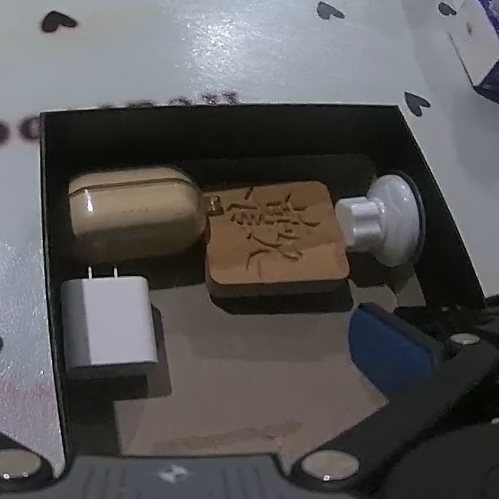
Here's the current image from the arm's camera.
**Question:** When a scanner sweeps this picture from top to bottom, does it reach the white charger earlier than the white knob?
**Answer:** No

**Question:** Suppose the carved wooden tag at (278, 241) and the white knob switched positions. On which side of the carved wooden tag at (278, 241) would the white knob then be, left or right?
**Answer:** Left

**Question:** Cropping steadily from the right border, which object starts losing pixels first: the white knob or the white charger?
**Answer:** The white knob

**Question:** Sharing only one half of the picture, left or right, which half would mostly leave out the white charger?
**Answer:** Right

